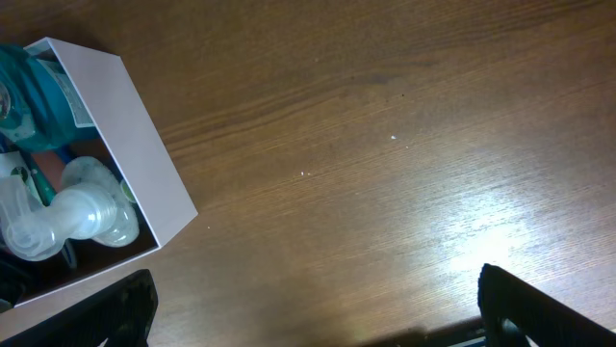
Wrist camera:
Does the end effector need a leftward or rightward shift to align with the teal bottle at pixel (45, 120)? From the hand's current position, the teal bottle at pixel (45, 120) is to the left.
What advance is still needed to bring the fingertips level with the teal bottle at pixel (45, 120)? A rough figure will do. The approach-axis offset between the TCP and the teal bottle at pixel (45, 120) is 6 in.
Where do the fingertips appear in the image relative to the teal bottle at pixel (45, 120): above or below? In the image, the fingertips are below the teal bottle at pixel (45, 120).
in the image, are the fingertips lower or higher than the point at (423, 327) In the image, the fingertips appear higher than the point at (423, 327).
